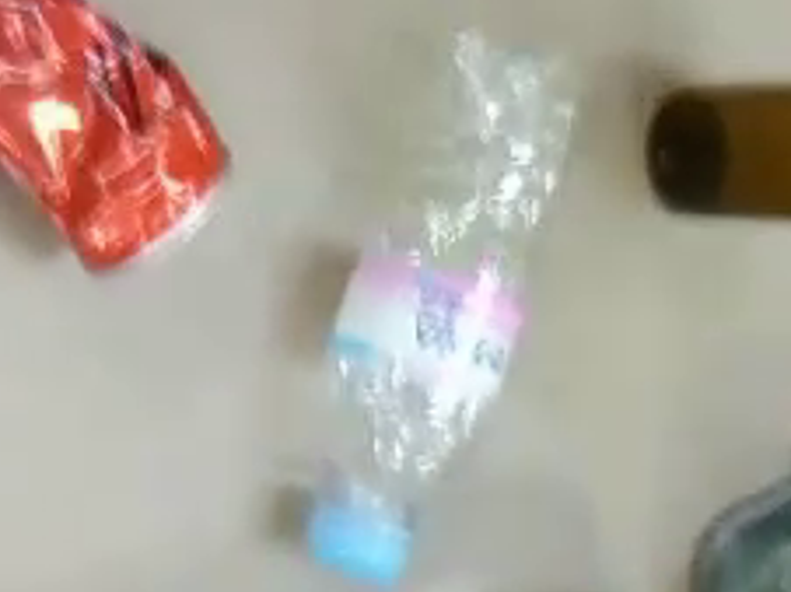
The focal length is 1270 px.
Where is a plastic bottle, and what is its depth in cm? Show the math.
Location: (428, 327)
Edge pixels: (346, 571), (518, 53)
Apparent size = √((518 - 346)² + (571 - 53)²) = 546 px
Actual size ≈ 16.9 cm
Depth = focal length × actual size / apparent size = 1270 × 16.9 / 546 = 39.3 cm
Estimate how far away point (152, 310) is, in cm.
37.8
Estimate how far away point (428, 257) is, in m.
0.378
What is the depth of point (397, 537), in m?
0.390
